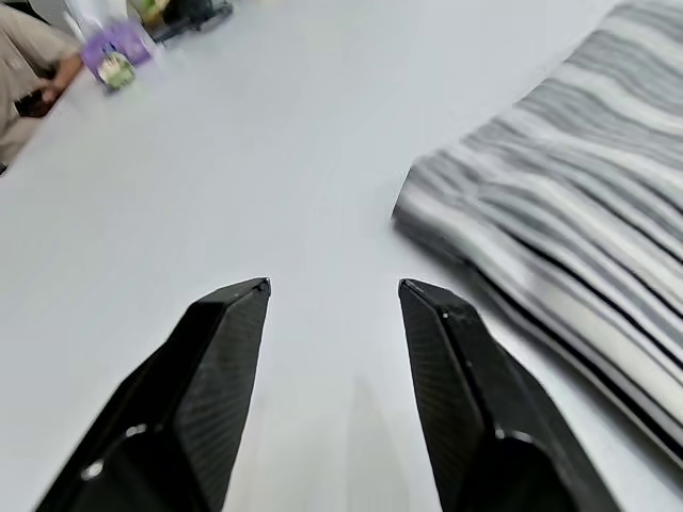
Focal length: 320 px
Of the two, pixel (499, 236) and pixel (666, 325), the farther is pixel (499, 236).
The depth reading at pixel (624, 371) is 4 inches.
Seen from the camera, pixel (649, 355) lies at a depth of 4 inches.
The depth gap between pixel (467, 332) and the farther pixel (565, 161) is 3 inches.
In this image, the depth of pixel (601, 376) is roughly 4 inches.
